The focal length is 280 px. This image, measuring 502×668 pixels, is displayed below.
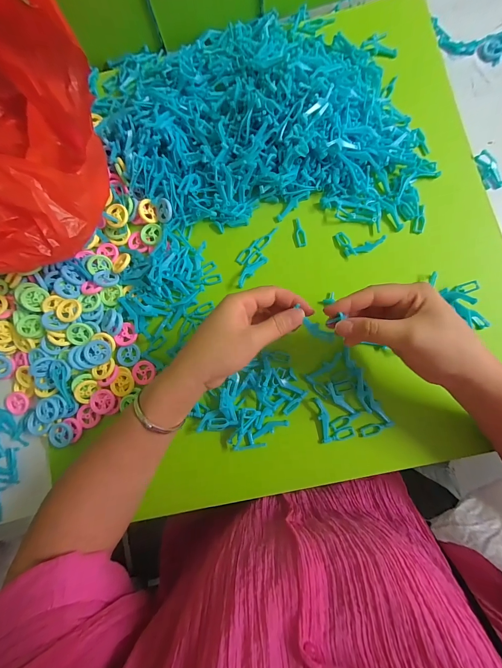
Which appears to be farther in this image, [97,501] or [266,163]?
[266,163]

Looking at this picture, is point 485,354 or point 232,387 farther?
point 232,387

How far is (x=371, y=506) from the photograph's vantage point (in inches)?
13.20

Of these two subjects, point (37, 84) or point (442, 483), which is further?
point (442, 483)

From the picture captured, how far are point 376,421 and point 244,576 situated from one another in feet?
0.672

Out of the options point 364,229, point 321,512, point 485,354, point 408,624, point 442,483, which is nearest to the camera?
point 408,624

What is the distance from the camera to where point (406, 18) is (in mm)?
382

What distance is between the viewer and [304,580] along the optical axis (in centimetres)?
21.8

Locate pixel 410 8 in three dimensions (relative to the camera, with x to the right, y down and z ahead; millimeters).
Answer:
(213, -434, 376)

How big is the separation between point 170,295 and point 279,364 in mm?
163

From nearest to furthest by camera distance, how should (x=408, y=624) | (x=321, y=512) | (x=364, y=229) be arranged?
(x=408, y=624), (x=321, y=512), (x=364, y=229)

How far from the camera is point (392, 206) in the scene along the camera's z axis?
1.160ft

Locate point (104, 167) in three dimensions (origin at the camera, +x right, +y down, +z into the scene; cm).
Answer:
(-16.6, -18.9, 32.1)

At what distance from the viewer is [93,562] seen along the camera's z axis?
258 mm

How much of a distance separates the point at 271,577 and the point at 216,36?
2.069 ft

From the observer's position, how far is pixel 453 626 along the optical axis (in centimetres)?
19.5

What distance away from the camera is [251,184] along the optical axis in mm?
357

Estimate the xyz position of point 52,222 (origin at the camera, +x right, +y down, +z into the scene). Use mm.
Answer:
(-196, -111, 279)

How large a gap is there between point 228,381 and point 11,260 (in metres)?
0.251

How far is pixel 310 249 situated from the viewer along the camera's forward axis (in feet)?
1.201

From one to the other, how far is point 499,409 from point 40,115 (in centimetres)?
57.0

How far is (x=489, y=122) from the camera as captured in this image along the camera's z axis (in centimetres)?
37.7

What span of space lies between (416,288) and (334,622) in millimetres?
265
